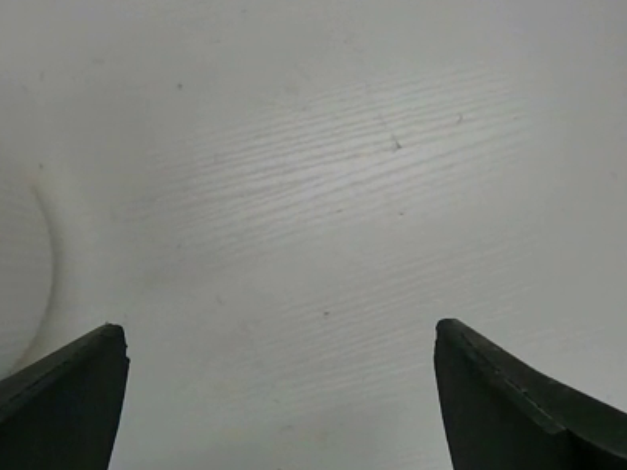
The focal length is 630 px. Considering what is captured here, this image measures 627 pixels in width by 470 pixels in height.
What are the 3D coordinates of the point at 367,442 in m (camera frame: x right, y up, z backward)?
(0.029, -0.110, -0.331)

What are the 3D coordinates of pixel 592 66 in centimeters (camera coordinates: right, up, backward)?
(15.5, 9.4, -35.5)

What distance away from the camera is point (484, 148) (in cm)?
34.8

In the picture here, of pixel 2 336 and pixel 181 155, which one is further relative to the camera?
pixel 181 155

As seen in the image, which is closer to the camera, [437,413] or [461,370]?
[461,370]

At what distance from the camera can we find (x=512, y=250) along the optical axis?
34.3 cm

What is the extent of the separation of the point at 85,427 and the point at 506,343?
265 mm

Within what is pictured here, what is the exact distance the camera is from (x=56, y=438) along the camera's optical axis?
0.346ft

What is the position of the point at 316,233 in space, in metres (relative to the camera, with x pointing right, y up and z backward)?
(0.002, 0.001, -0.340)

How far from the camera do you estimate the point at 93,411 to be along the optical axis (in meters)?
0.12

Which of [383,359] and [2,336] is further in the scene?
[383,359]

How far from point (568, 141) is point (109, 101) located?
9.96 inches

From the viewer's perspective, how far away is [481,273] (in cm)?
34.2

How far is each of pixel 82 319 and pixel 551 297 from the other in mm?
252

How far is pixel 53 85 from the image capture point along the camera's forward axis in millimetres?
343

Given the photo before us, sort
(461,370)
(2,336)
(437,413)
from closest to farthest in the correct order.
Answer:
(461,370) → (2,336) → (437,413)

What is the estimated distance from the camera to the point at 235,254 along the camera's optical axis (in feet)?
1.11

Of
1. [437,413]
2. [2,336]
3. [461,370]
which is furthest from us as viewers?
[437,413]

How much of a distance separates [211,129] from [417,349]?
0.532 ft

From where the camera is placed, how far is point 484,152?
348 mm

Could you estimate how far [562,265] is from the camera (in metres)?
0.34

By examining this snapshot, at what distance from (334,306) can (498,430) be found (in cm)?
23.7

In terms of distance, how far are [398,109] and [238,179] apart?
95mm
